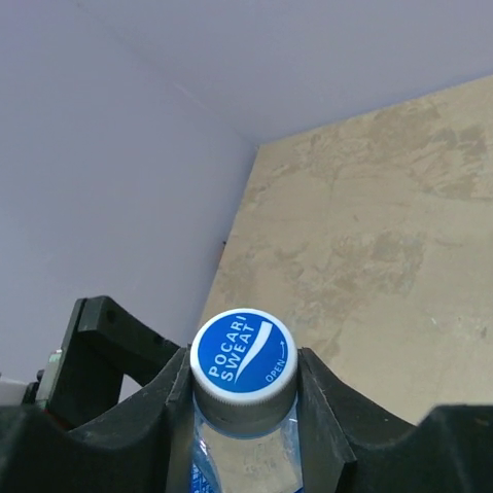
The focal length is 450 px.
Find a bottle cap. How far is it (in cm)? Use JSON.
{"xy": [242, 352], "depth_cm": 12.0}
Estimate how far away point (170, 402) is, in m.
0.090
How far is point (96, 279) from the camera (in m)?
0.698
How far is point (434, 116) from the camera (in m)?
0.593
